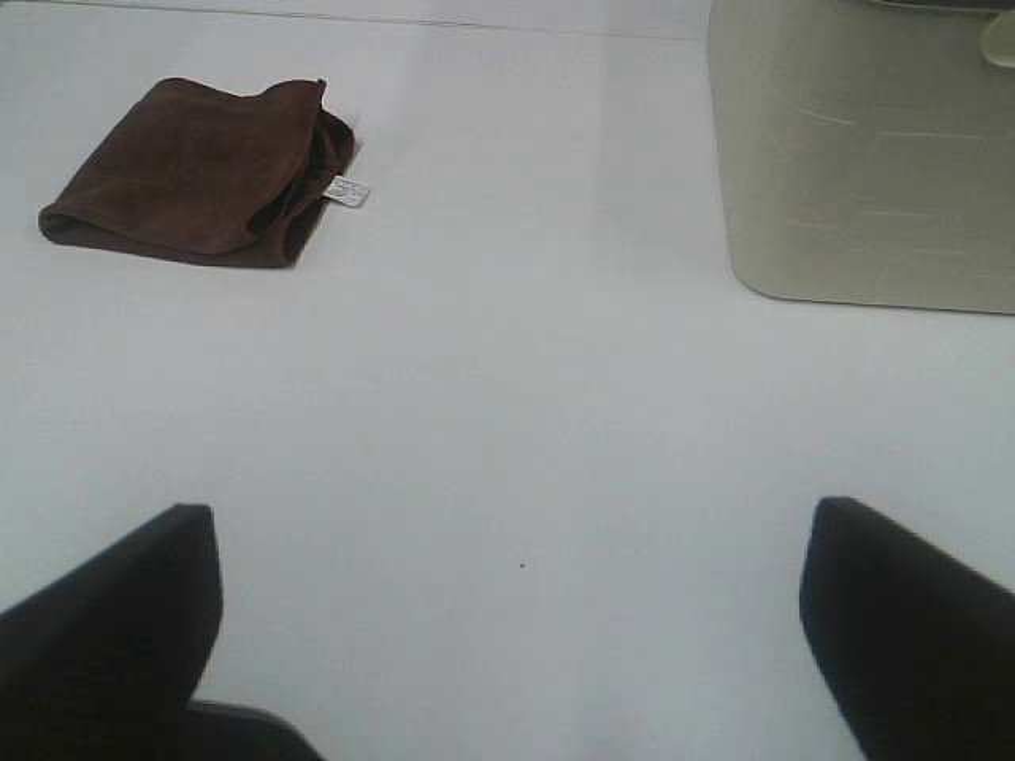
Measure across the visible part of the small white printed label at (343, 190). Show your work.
Real size ≈ 2.8 cm
Endpoints: (328, 185), (364, 198)
Size in the image = √((364 - 328)² + (198 - 185)²) = 38 px
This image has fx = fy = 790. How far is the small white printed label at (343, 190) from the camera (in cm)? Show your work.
Depth = focal length · real size / size in the image = 790 · 2.8 / 38 = 58.2 cm
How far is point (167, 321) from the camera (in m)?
0.476
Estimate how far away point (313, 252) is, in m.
0.511
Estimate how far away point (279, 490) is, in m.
0.405
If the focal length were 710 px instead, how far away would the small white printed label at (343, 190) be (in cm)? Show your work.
Depth = focal length · real size / size in the image = 710 · 2.8 / 38 = 52.3 cm
